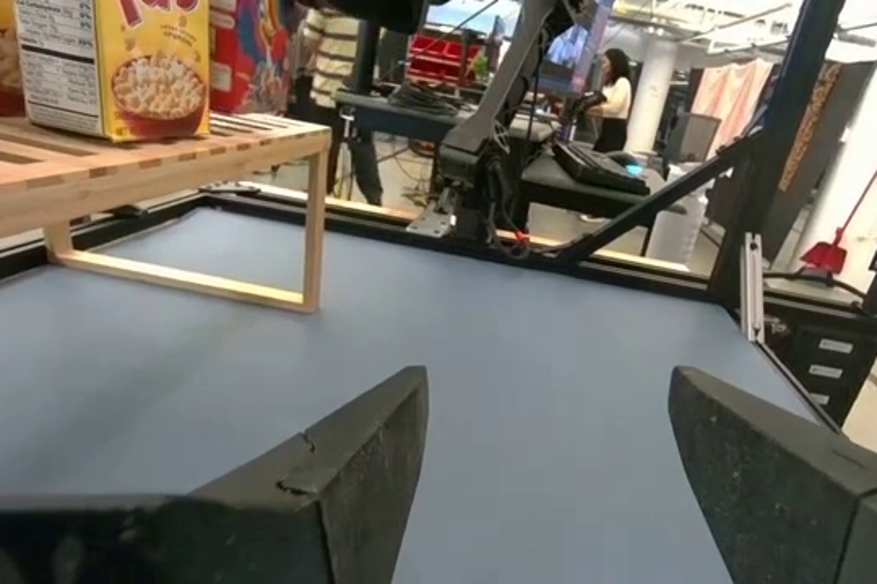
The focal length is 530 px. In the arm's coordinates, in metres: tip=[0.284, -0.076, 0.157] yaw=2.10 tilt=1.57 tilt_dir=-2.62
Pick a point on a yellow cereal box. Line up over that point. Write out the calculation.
Yellow cereal box: pixel (114, 51)
Going straight down, the gripper lands: below the picture
Error right in the picture ≈ -0.193 m
Error up in the picture ≈ 0.155 m
Picture right, in the arm's axes = (cos(yaw), sin(yaw)) = (cos(2.10), sin(2.10)) = (-0.505, 0.863)
Picture up, in the arm's axes = (-sin(yaw), cos(yaw)) = (-0.863, -0.505)
Move = error right × picture right + error up × picture up = -0.193 × (-0.505, 0.863) + 0.155 × (-0.863, -0.505) = (-0.036, -0.245) m
Target = tip + move = (0.284, -0.076) + (-0.036, -0.245) = (0.248, -0.321) m
Length of the move = √((-0.036)² + (-0.245)²) = 0.248 m
Lined up before the move (within 0.02 m)? 0.248 ≥ 0.02, so no
